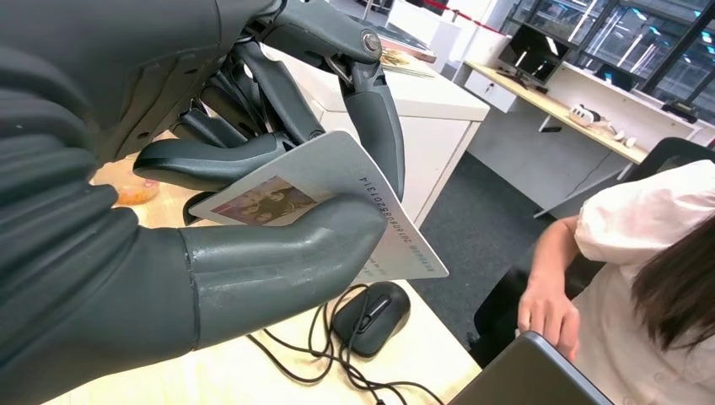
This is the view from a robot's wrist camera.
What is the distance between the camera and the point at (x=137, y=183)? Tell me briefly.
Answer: 40.8 cm from the camera.
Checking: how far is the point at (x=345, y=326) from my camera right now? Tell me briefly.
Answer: Estimated at 36.8 cm.
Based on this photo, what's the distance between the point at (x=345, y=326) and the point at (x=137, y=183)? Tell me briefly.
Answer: Just about 28.2 cm.
